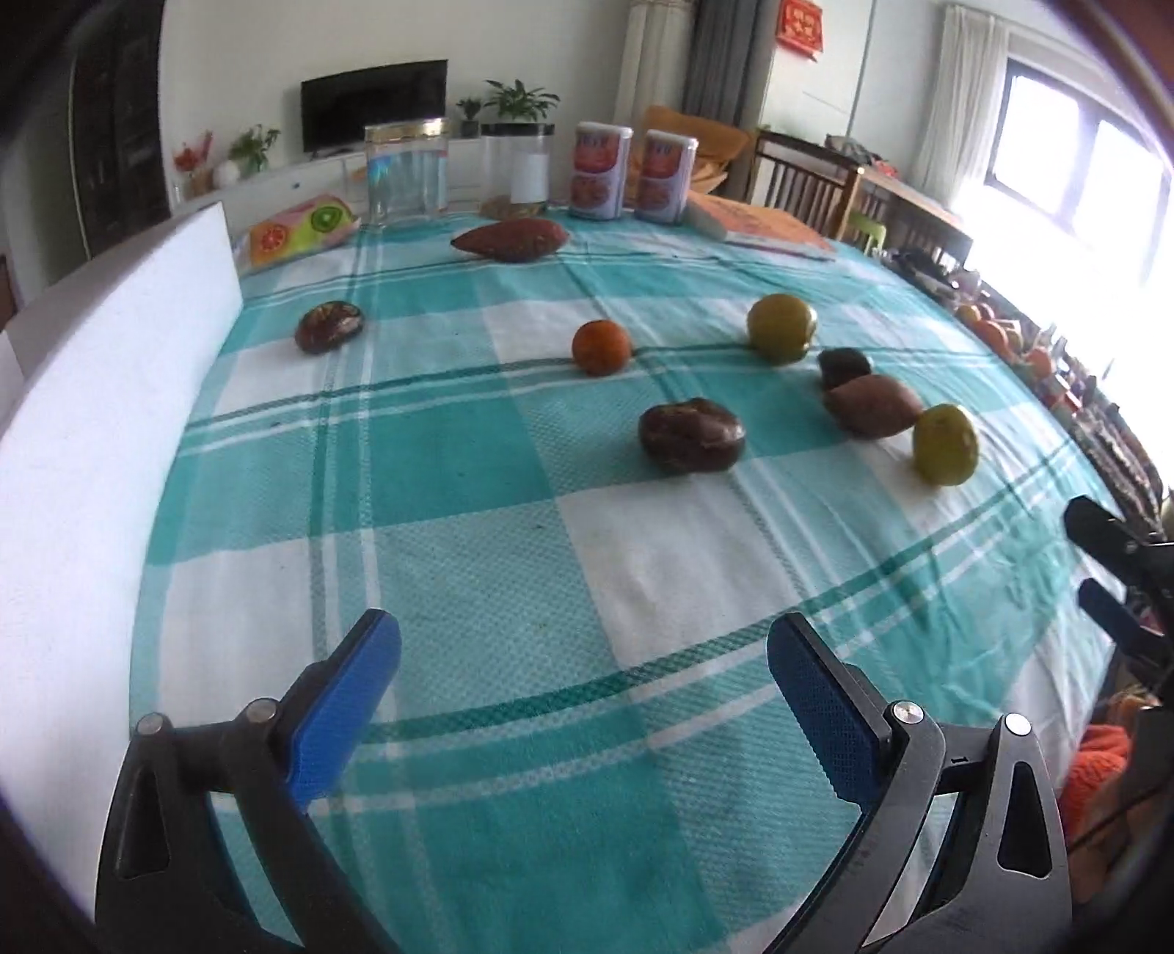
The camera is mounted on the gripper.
**If a fog effect that thickens with distance were added to this image, which of the small orange @ <601, 349> or the book @ <735, 223> would stay more clearly visible?
(1) the small orange
(2) the book**
(1)

**Under the rule 'ignore the small orange @ <601, 349> unless it is the farther of it and the book @ <735, 223> from the lens', is the small orange @ <601, 349> ignored?
(1) yes
(2) no**
(1)

